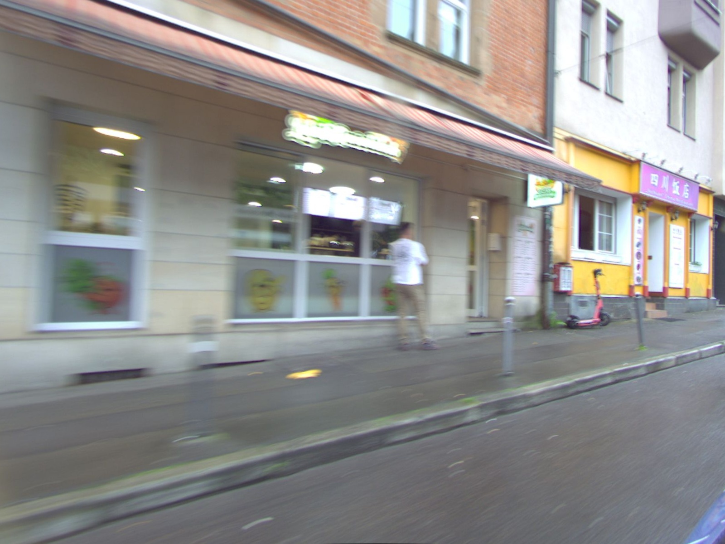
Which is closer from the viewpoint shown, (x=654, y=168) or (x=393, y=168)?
(x=393, y=168)

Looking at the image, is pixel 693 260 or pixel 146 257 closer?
pixel 146 257

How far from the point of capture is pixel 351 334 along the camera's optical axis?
21.1 ft

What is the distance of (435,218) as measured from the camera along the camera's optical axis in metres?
7.37

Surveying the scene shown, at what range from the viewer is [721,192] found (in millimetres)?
13854

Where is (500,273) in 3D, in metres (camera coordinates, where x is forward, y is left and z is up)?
(8.61, -2.68, -0.02)

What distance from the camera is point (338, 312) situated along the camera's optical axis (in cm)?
673

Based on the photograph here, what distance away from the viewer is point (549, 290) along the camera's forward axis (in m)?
8.94

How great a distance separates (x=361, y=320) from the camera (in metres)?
6.79

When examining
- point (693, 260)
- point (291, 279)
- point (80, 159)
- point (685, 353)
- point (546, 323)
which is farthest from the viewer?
point (693, 260)

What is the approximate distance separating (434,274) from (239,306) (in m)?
3.17

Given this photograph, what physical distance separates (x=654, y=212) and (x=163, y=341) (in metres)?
12.7

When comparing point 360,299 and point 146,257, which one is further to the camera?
point 360,299

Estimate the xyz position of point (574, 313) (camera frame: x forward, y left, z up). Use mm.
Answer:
(9199, -4405, -838)

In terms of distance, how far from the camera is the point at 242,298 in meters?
5.97

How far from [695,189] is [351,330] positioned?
11.7 m

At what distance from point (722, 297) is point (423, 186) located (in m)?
13.5

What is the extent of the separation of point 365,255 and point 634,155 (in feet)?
27.0

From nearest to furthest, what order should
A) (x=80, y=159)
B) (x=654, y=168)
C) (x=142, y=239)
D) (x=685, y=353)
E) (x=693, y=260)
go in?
1. (x=142, y=239)
2. (x=685, y=353)
3. (x=80, y=159)
4. (x=654, y=168)
5. (x=693, y=260)

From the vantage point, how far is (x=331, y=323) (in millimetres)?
6371

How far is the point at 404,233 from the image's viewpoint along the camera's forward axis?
6675 mm

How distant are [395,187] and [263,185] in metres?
2.89

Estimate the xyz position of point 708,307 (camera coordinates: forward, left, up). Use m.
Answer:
(13.37, -10.57, -1.04)
